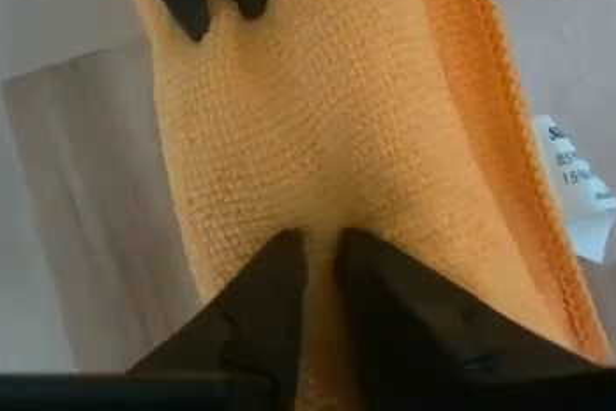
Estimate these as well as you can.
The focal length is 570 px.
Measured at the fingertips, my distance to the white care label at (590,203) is 0.05 m.
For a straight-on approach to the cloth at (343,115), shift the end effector 0.00 m right and 0.03 m up.
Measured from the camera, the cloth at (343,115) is 0.10 m away.
